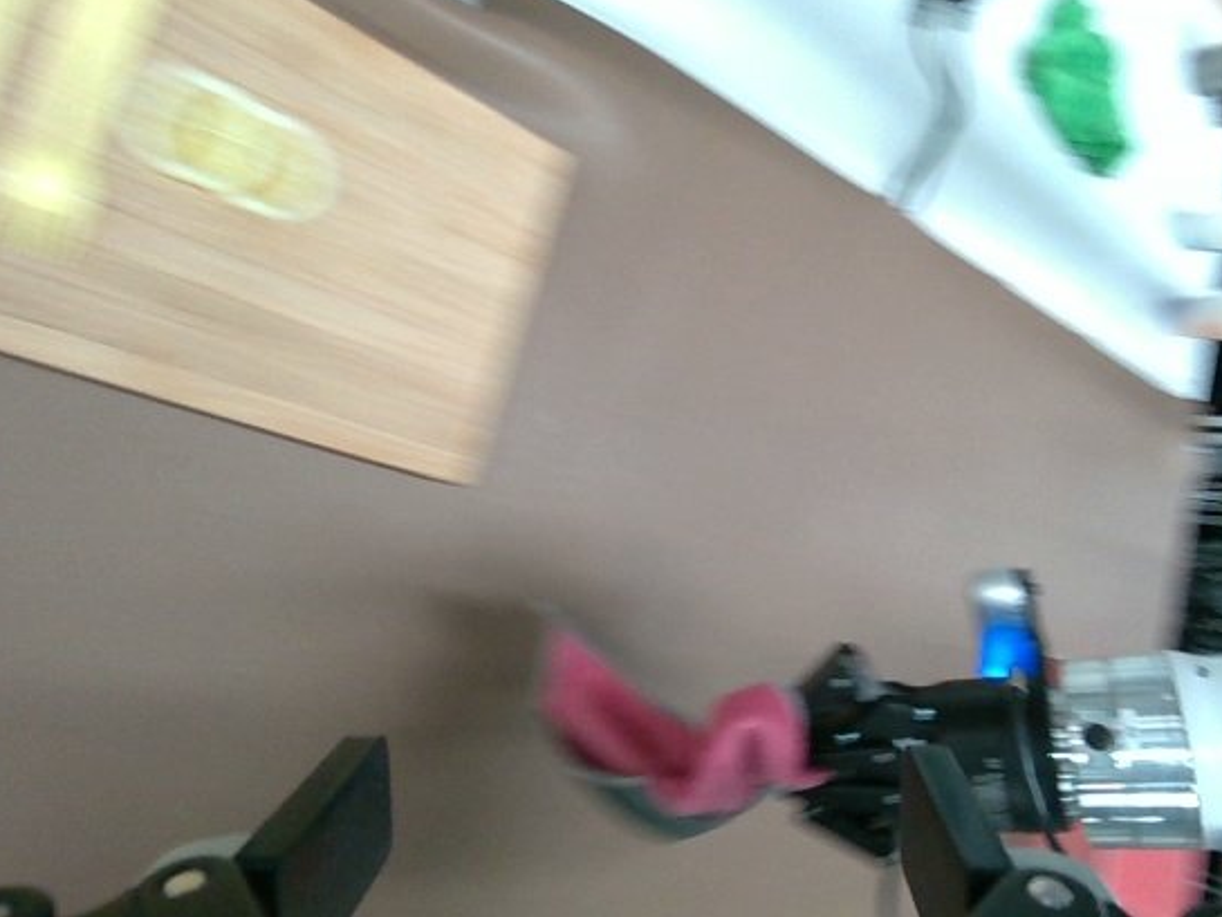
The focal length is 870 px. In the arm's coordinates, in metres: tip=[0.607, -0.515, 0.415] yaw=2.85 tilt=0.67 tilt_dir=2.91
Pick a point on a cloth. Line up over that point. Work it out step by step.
Cloth: at (651, 734)
Spot straight below the gripper: (233, 551)
Gap right in the picture ≈ 0.144 m
Gap up in the picture ≈ -0.082 m
Picture right, in the arm's axes = (cos(yaw), sin(yaw)) = (cos(2.85), sin(2.85)) = (-0.958, 0.287)
Picture up, in the arm's axes = (-sin(yaw), cos(yaw)) = (-0.287, -0.958)
Move = gap right × picture right + gap up × picture up = 0.144 × (-0.958, 0.287) + (-0.082) × (-0.287, -0.958) = (-0.114, 0.120) m
Target = tip + move = (0.607, -0.515) + (-0.114, 0.120) = (0.493, -0.395) m
Length of the move = √((-0.114)² + 0.120²) = 0.166 m
Lined up before moving (within 0.02 m)? 0.166 ≥ 0.02, so no
